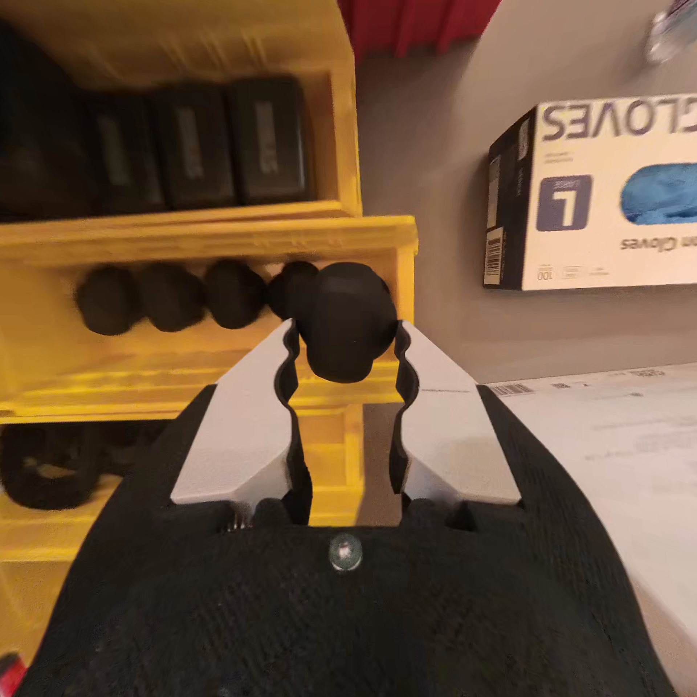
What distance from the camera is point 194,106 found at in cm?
18.0

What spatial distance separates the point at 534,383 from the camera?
270 millimetres

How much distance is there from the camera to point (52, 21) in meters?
0.147

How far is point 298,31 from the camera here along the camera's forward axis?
0.531 feet

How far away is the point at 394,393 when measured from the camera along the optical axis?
7.00 inches

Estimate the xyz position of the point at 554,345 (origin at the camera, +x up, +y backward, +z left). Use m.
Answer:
(0.003, -0.271, -0.191)

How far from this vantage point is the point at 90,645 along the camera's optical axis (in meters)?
0.042

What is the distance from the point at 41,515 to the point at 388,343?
308mm

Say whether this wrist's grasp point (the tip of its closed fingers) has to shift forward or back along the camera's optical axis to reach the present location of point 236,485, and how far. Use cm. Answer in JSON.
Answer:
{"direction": "back", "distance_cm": 8.9}

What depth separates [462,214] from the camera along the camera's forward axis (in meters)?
0.249

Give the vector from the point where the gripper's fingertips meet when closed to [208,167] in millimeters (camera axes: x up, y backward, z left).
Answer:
(103, -34, 89)

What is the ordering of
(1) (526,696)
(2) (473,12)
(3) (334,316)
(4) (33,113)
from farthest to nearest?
(2) (473,12) → (4) (33,113) → (3) (334,316) → (1) (526,696)

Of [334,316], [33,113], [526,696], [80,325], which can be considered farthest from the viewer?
[80,325]

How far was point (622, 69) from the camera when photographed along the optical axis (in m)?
0.224

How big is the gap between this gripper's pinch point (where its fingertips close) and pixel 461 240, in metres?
0.161

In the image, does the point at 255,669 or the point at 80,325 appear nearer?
the point at 255,669

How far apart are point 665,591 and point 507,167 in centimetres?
23.9

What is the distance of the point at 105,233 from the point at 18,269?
11.3 centimetres

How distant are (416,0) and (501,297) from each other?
21.1 centimetres

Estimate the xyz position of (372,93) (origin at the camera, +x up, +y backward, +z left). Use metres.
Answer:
(0.202, -0.233, -0.019)

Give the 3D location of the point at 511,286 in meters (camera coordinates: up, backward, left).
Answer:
(0.045, -0.211, -0.118)

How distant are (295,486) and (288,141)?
0.653ft

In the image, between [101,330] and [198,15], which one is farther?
[101,330]

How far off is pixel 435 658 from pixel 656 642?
0.358 feet

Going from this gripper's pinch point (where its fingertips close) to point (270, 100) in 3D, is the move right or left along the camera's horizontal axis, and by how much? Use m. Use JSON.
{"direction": "left", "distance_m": 0.048}

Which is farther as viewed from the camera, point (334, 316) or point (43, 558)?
point (43, 558)

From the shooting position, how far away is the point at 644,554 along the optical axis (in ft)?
0.355
